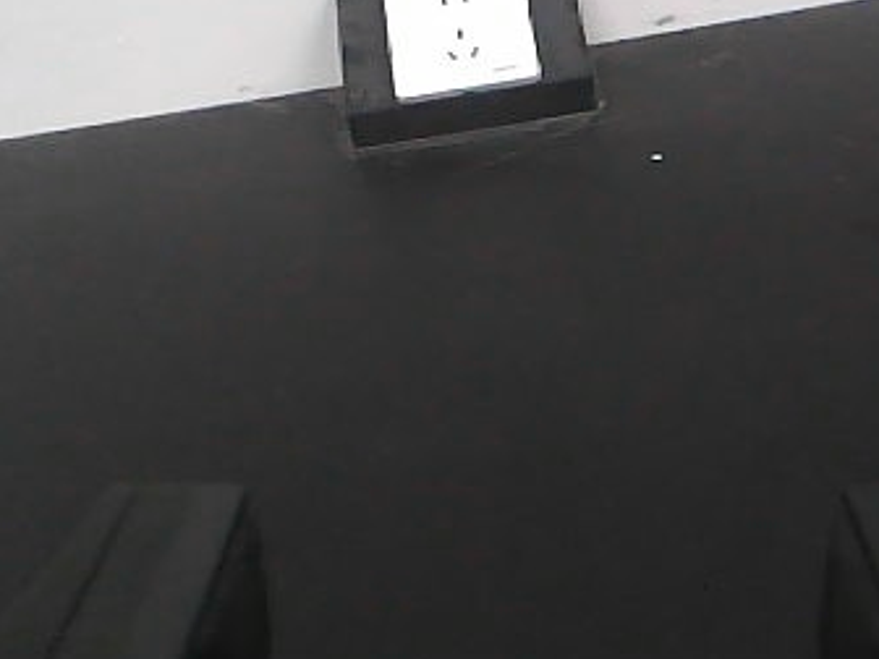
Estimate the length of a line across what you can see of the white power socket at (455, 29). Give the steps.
Actual size ~ 8.5 cm
Edges: (387, 41), (529, 18)
Size in the image = sqrt((529 - 387)**2 + (41 - 18)**2) = 144 px
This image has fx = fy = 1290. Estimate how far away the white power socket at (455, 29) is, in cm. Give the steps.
Distance = focal length * actual size / size in the image = 1290 * 8.5 / 144 = 76.1 cm
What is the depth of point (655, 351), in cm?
57.3
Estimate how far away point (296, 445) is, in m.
0.552
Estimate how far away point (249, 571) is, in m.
0.112
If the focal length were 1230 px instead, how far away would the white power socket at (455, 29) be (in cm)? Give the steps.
Distance = focal length * actual size / size in the image = 1230 * 8.5 / 144 = 72.6 cm
